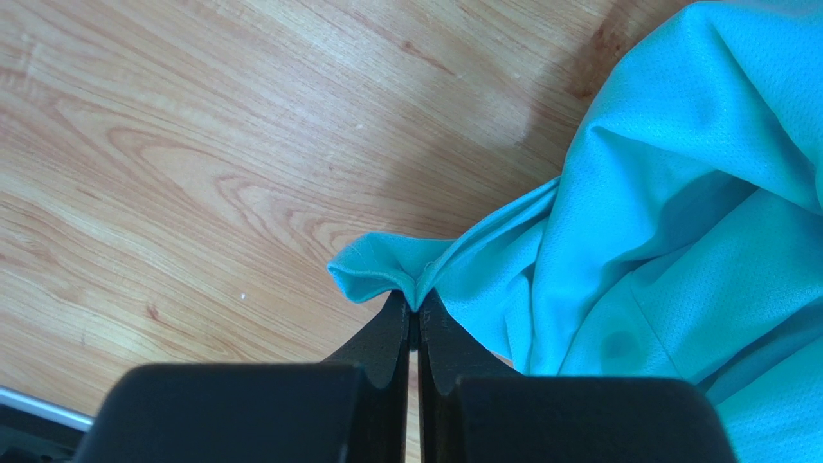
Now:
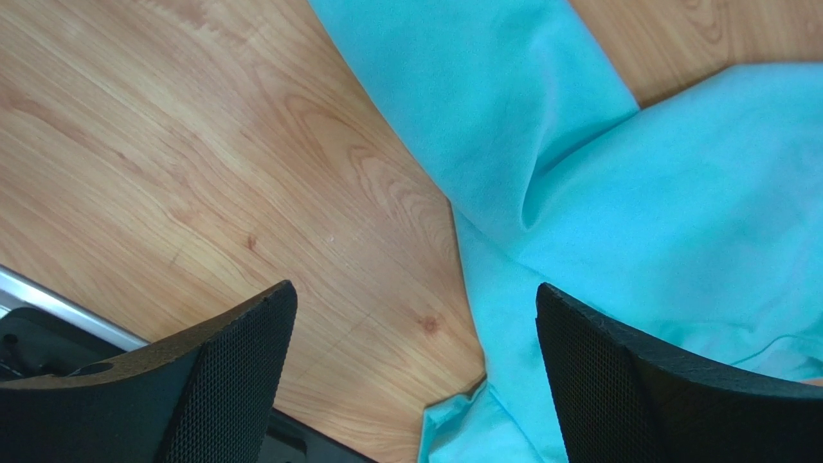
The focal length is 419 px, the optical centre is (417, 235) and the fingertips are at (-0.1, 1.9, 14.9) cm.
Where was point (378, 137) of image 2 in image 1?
[247, 157]
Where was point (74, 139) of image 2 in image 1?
out of view
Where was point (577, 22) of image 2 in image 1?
out of view
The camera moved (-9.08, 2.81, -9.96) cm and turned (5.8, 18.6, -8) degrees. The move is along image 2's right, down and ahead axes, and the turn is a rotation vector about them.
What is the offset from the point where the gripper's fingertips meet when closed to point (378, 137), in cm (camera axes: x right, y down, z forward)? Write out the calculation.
Same point in image 1: (247, 157)
Lens distortion: small
Without the rotation = (247, 157) rotated by (-5.8, -18.6, 8) degrees = (76, 151)
Disparity in x = 76 − 378 = -302 px
Pixels from centre = 76 − 417 = -341 px
Depth = (focal length × move right − pixels from centre × move ahead) ÷ disparity = (419 × (-9.08) − (-341) × (-9.96)) ÷ (-302) = (-3804.52 − 3396.36) ÷ (-302) = -7200.88 ÷ (-302) = 23.8 cm
Right of the camera = (x − centre x) × depth ÷ focal length = (378 − 417) × 23.8 ÷ 419 = -2.2 cm
Down from the camera = (y − centre y) × depth ÷ focal length = (137 − 235) × 23.8 ÷ 419 = -5.6 cm
Offset = (right, down, depth) − fingertips = (-2.2, -5.6, 23.8) − (-0.1, 1.9, 14.9) = (-2.1, -7.5, 8.9) cm
Would closing now pinch that exact spot? no
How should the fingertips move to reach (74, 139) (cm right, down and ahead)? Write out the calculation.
Same point in image 1: out of view, so can't triangulate
Depth by eye ≈ 20.2 cm
Right of the camera ≈ -16.8 cm
Down from the camera ≈ -4.7 cm
Offset = (right, down, depth) − fingertips = (-16.8, -4.7, 20.2) − (-0.1, 1.9, 14.9) = (-16.7, -6.6, 5.3) cm
Would closing now pinch that exact spot? no
